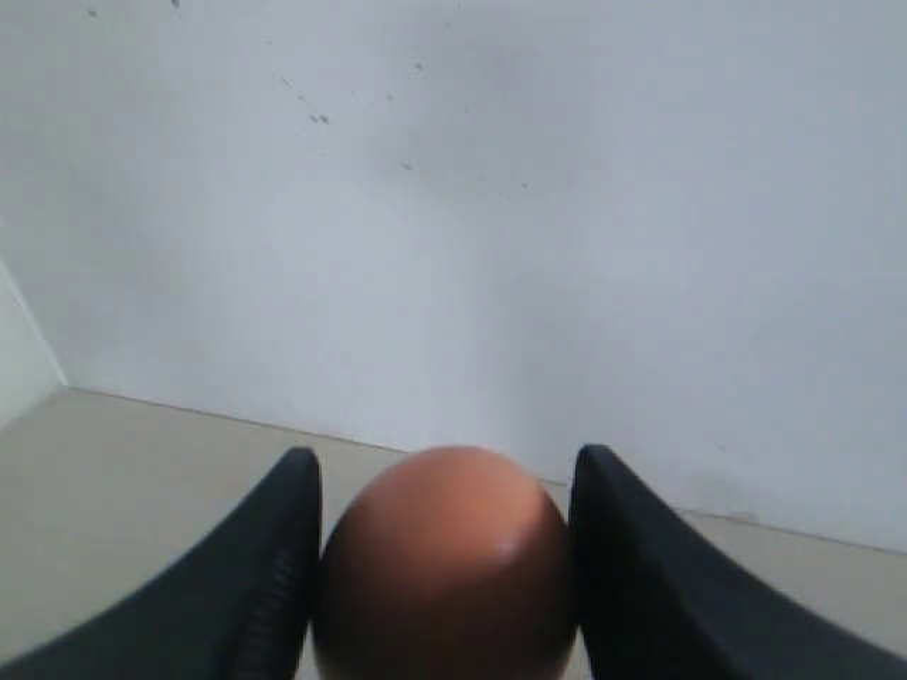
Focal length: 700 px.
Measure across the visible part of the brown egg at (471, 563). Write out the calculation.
Actual span ≈ 3.7 cm
Edges: (322, 563), (570, 563)
Span in the image = 570 − 322 = 248 px
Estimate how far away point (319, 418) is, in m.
0.716
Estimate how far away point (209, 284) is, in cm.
68.1
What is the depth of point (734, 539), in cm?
51.4
